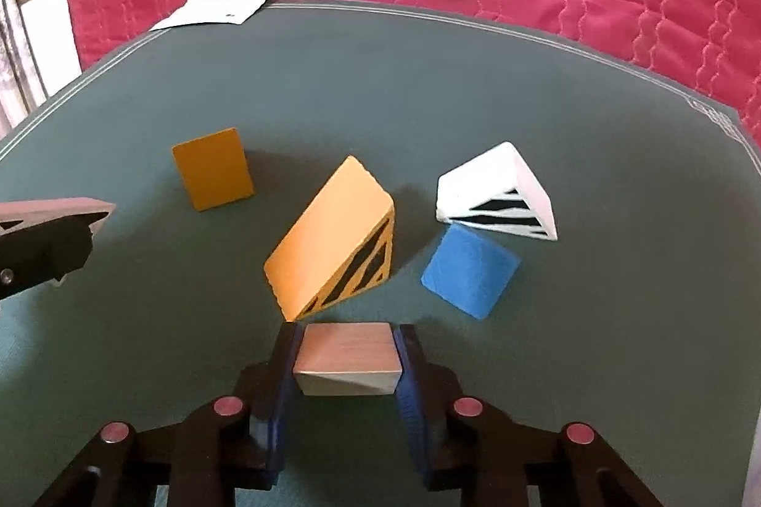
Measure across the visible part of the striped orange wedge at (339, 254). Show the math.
Actual size ~ 3.9 cm
Edge pixels: (297, 220), (378, 285)
Size in the image = sqrt((378 - 297)**2 + (285 - 220)**2) = 104 px
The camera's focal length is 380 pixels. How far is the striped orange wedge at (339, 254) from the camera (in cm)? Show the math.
Depth = focal length * actual size / size in the image = 380 * 3.9 / 104 = 14.2 cm
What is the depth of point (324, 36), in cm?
32.6
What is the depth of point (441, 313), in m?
0.138
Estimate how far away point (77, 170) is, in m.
0.210
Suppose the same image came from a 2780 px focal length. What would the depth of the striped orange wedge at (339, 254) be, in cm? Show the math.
Depth = focal length * actual size / size in the image = 2780 * 3.9 / 104 = 104.2 cm
